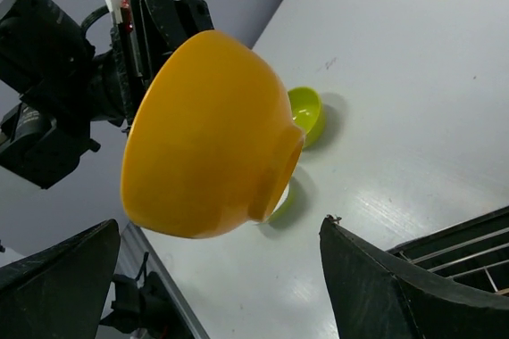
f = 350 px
Operator: If you ran np.flipud on the photo, which side would the dish rack at (473, 241) appear on, right or left?
Robot: right
Operator: Which side of the dish rack at (473, 241) do I nudge, left or right, so it ends up closer to the middle of the image?
Robot: right
